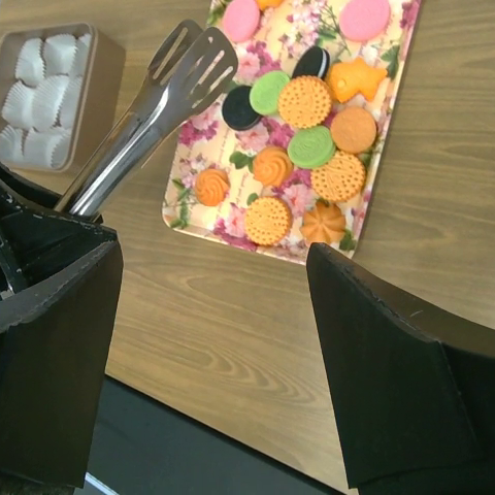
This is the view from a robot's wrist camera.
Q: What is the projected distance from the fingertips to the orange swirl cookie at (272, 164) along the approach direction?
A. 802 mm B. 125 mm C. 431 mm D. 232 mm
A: D. 232 mm
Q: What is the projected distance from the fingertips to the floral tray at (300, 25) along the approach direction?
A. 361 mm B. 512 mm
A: A. 361 mm
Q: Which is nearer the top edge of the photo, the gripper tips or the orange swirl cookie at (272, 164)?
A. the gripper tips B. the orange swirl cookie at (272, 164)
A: B. the orange swirl cookie at (272, 164)
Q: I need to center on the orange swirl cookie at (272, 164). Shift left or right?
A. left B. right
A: B. right
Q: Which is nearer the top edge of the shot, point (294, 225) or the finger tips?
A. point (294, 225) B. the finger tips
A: A. point (294, 225)
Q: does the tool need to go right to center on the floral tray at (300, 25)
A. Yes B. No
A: A. Yes
